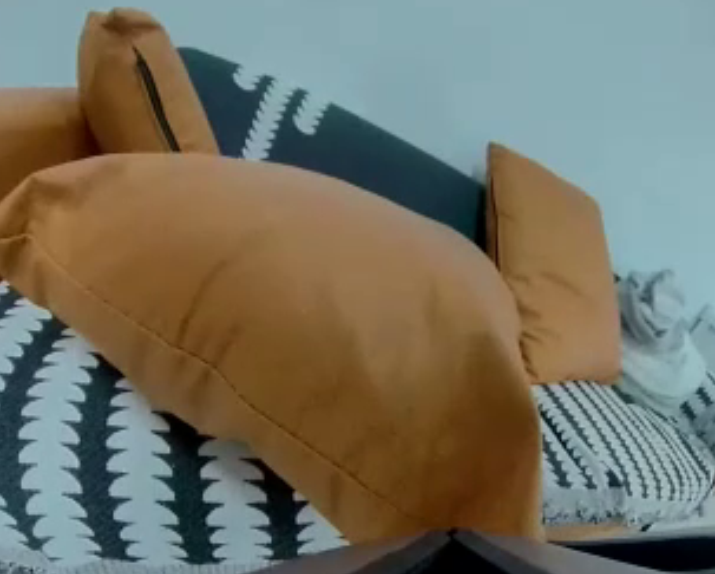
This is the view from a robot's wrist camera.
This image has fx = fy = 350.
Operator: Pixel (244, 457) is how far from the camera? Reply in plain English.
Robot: 0.265 m from the camera.
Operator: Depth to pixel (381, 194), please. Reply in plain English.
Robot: Looks like 0.725 m.
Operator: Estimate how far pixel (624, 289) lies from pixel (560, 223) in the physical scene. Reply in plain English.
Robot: It's about 0.369 m.
